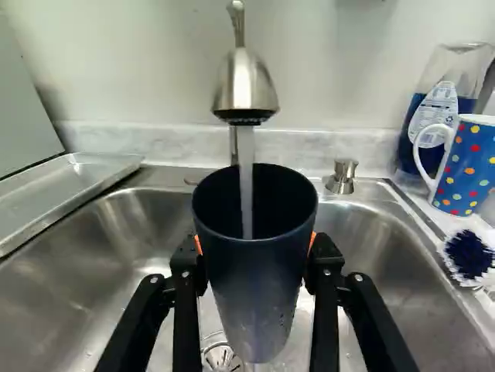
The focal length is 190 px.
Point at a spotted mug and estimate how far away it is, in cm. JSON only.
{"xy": [461, 186], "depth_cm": 26.7}
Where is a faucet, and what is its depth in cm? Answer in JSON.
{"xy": [339, 184], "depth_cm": 35.3}
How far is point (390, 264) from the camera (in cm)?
28.5
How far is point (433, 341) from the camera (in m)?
0.20
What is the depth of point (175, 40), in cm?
36.6
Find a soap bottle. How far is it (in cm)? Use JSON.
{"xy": [451, 81], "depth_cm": 29.8}
